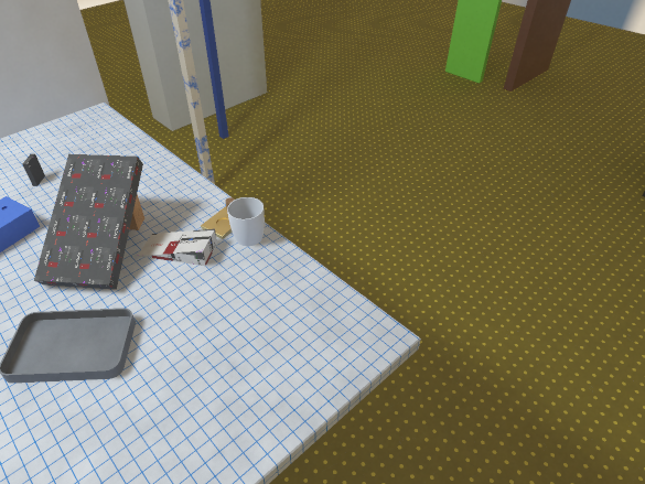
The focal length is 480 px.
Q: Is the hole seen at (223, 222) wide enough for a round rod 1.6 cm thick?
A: Yep.
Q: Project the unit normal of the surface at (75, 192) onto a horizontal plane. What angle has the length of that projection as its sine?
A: About 27 degrees.
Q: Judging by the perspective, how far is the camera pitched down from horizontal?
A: About 42 degrees.
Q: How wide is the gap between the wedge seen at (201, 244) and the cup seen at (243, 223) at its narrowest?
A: About 2.8 cm.
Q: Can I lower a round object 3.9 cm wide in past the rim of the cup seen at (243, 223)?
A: Yep.
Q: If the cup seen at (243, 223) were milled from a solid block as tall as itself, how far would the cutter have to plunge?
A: About 6.3 cm.
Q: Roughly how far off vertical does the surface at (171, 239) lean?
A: About 75 degrees.
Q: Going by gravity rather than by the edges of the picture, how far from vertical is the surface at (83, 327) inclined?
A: About 90 degrees.
